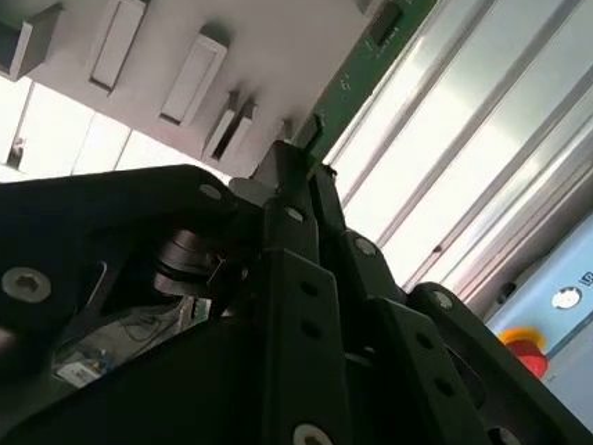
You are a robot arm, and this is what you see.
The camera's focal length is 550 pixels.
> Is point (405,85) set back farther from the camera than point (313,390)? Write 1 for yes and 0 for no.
1
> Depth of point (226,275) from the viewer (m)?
0.116 meters
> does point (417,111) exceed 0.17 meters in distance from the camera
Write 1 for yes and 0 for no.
1
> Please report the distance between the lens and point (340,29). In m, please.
0.295 meters
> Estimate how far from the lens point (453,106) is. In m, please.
0.327 meters
